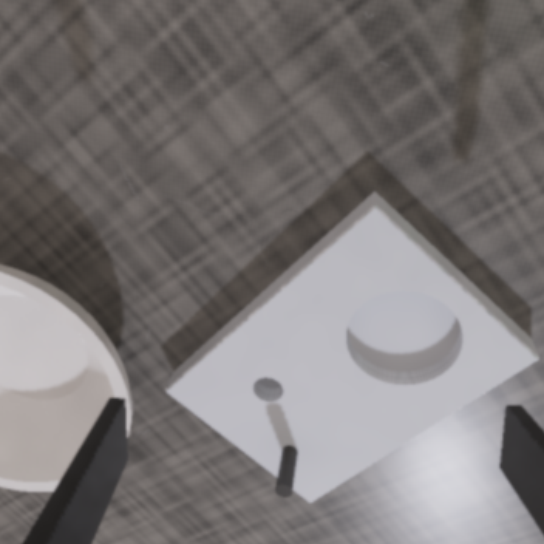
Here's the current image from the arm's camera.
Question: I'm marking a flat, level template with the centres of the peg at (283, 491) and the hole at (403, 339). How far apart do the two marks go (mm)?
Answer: approximately 56 millimetres

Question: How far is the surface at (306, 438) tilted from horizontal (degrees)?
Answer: approximately 0 degrees

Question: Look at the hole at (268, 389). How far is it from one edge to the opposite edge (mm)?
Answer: approximately 9 millimetres

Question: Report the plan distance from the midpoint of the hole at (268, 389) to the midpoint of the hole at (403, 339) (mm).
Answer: approximately 44 millimetres

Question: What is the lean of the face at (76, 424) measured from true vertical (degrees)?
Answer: approximately 50 degrees

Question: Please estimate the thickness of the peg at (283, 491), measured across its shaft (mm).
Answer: approximately 5 millimetres

